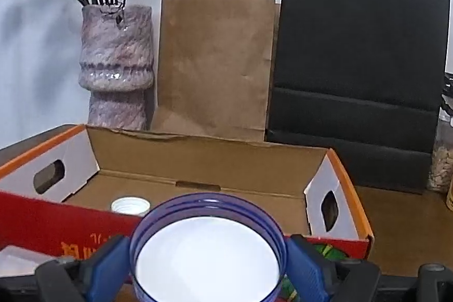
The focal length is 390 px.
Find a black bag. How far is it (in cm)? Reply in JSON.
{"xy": [361, 39], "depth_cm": 50.8}
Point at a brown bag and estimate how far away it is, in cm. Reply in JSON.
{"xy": [214, 39], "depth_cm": 62.1}
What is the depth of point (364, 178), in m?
0.551
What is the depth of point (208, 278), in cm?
14.3
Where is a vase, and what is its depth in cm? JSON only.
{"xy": [116, 39], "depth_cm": 60.7}
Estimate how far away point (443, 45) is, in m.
0.465
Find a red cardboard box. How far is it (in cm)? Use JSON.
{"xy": [47, 201], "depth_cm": 28.5}
